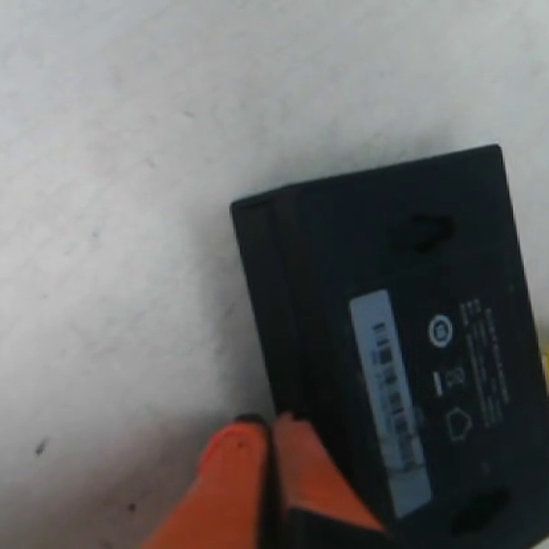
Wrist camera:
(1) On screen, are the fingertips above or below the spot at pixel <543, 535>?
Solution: Above
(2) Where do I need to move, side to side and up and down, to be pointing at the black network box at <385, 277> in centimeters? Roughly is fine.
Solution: Right: 2 cm, up: 3 cm
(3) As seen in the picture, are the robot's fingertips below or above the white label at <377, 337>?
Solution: Below
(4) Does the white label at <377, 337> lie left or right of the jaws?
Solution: Right
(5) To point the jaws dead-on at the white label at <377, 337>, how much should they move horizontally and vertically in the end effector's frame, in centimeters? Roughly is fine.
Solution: Right: 2 cm, up: 2 cm
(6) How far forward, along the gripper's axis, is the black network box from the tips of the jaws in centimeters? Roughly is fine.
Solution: 1 cm
